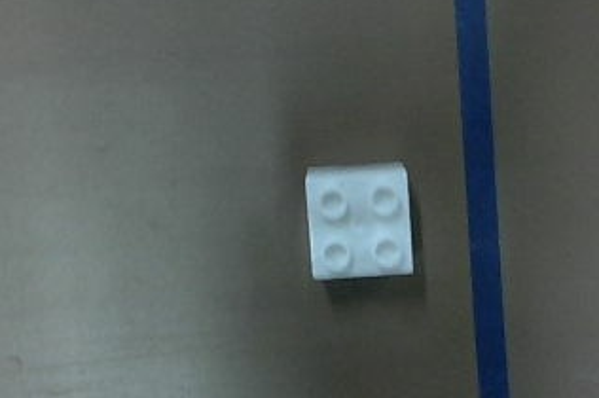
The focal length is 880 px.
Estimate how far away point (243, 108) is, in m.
0.29
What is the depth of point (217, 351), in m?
0.30
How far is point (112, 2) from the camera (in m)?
0.29
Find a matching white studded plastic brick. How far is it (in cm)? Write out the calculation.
Pixel: (359, 207)
Opposite edges: (355, 167), (362, 274)
Size in pixels = √((362 - 355)² + (274 - 167)²) = 107 px
Physical size ≈ 3.4 cm
Distance = focal length · physical size / size in pixels = 880 · 3.4 / 107 = 28.0 cm
